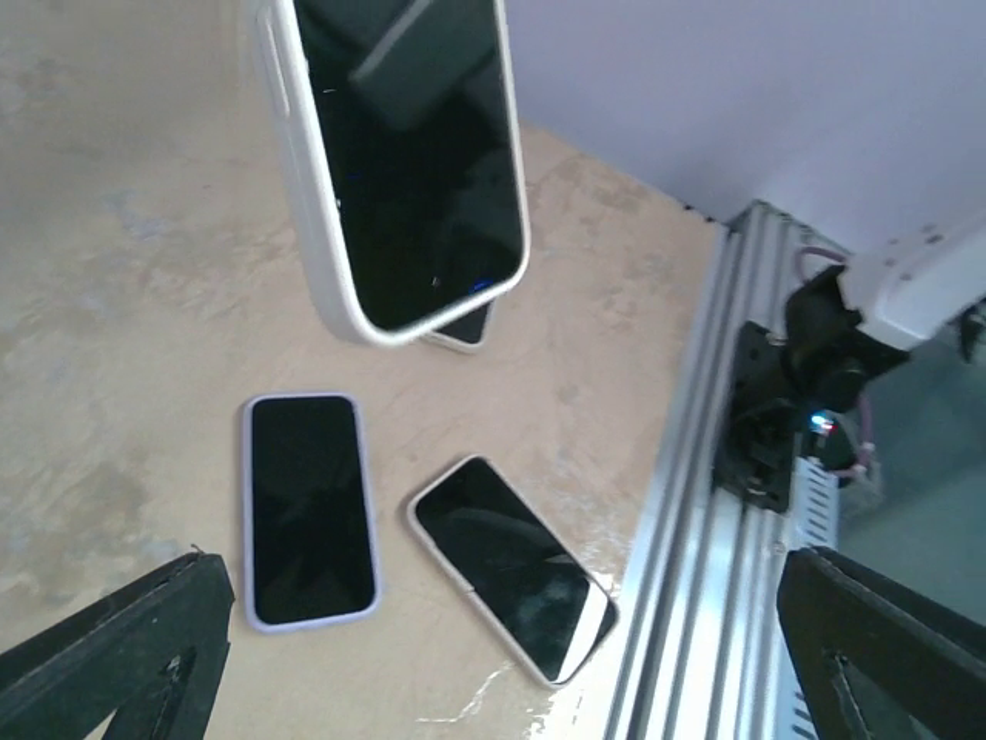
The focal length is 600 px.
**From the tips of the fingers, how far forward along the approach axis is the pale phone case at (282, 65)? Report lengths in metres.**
approx. 0.046 metres

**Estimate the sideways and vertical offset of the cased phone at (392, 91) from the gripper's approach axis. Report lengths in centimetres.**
2.4 centimetres to the left, then 7.0 centimetres up

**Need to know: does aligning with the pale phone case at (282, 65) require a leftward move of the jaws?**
yes

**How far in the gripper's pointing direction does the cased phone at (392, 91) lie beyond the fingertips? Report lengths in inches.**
approx. 2.7 inches

